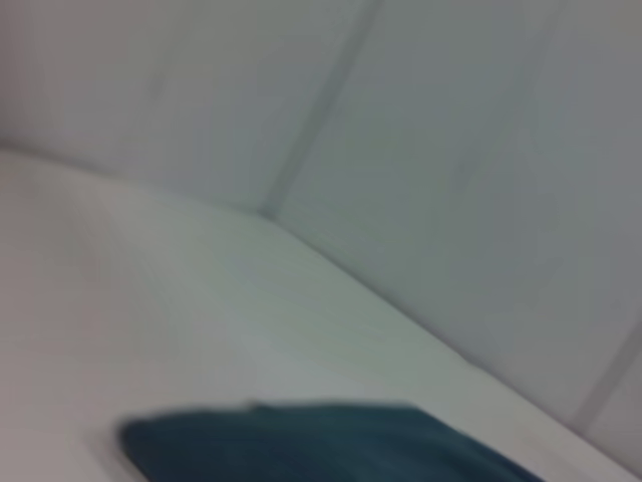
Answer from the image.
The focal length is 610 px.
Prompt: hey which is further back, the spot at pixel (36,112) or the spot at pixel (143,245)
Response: the spot at pixel (36,112)

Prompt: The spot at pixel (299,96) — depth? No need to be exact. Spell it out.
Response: one hundred twenty-three centimetres

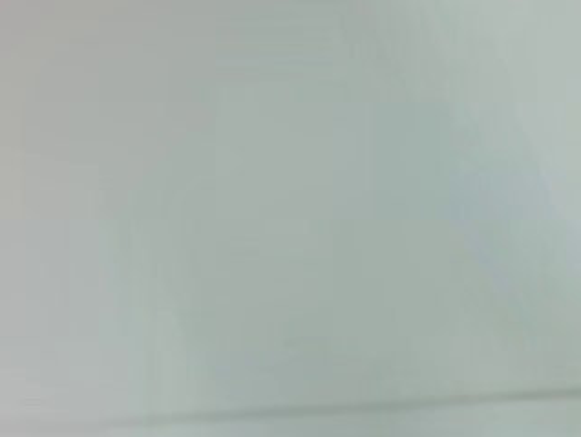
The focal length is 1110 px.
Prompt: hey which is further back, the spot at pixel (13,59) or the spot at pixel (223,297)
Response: the spot at pixel (13,59)

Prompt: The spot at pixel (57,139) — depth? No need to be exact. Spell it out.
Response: forty-seven centimetres

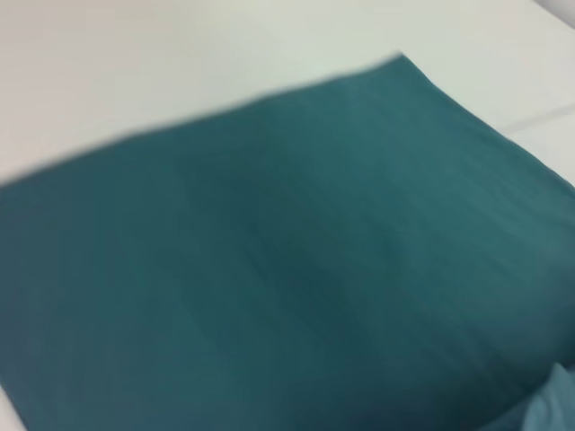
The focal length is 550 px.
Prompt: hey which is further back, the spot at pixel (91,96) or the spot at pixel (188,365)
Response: the spot at pixel (91,96)

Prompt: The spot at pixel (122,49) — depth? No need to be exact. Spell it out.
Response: fifty-six centimetres

